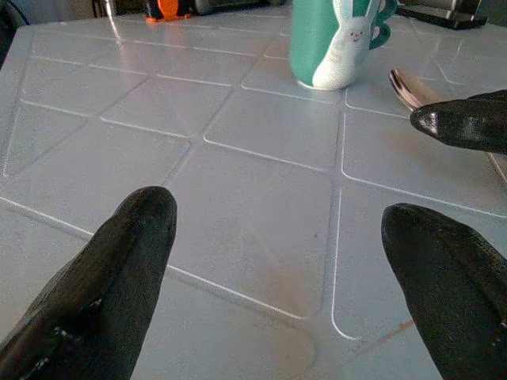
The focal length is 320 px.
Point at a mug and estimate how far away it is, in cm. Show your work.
Pixel: (332, 39)
Opposite edges: (290, 45), (371, 45)
Size in pixels = 371 − 290 = 81 px
Physical size ≈ 7.5 cm
Distance from the camera = focal length × physical size ÷ size in pixels = 320 × 7.5 ÷ 81 = 29.6 cm
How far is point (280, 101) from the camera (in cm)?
29.8
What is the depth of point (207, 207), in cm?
18.8
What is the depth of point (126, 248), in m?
0.068
